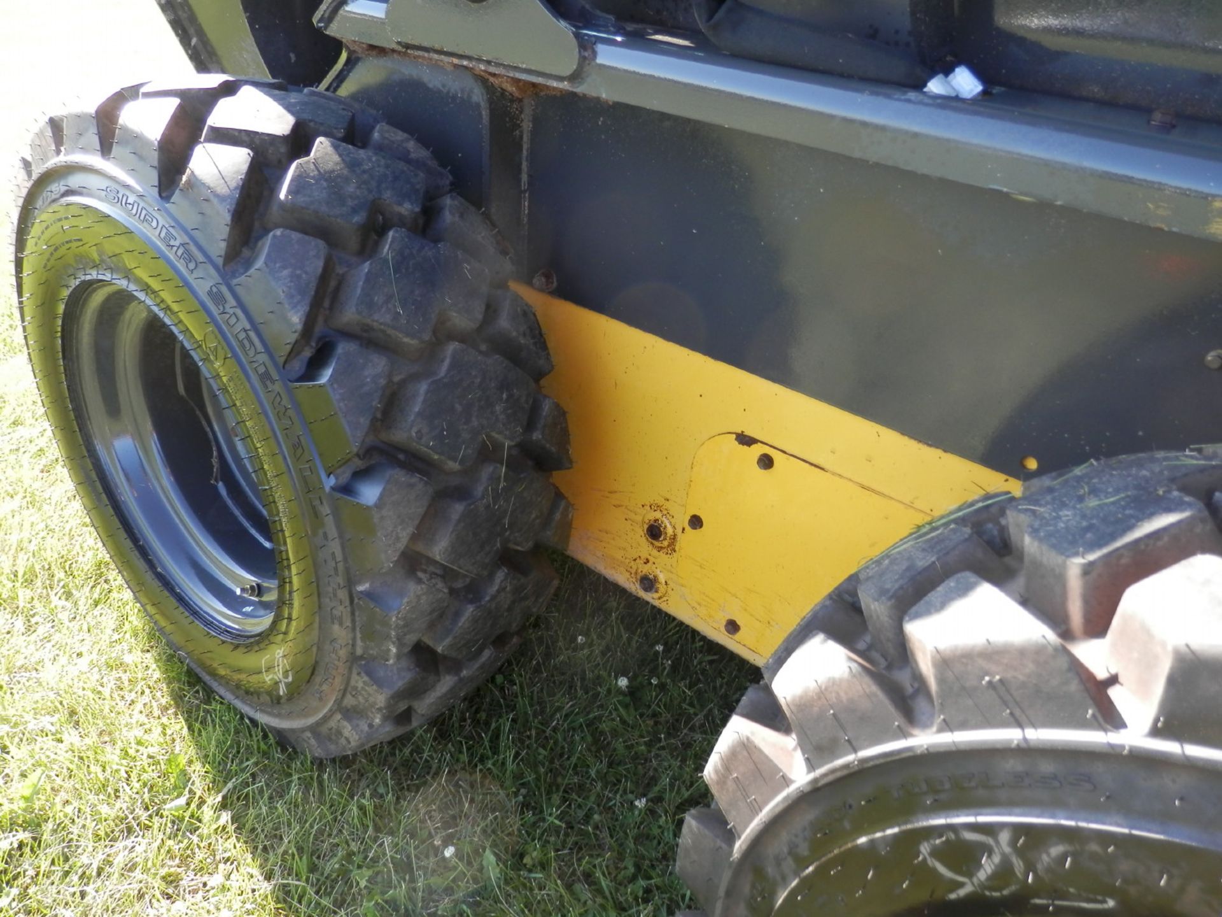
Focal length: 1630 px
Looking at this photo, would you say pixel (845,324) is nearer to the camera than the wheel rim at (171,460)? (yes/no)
yes
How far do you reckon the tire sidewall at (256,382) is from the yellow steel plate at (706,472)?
From the tire sidewall at (256,382) to the yellow steel plate at (706,472) it is 0.44 m.
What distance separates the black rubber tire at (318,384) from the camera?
The black rubber tire at (318,384) has a depth from the camera of 1.46 m.
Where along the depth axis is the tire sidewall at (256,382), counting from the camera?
Judging by eye, the tire sidewall at (256,382) is 1.50 m from the camera.
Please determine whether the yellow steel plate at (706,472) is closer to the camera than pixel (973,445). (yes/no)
no
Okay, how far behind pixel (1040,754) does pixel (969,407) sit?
The range offset of pixel (969,407) beyond pixel (1040,754) is 0.23 m.
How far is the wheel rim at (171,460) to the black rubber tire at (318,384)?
The actual distance between the wheel rim at (171,460) and the black rubber tire at (318,384) is close to 0.51 m.
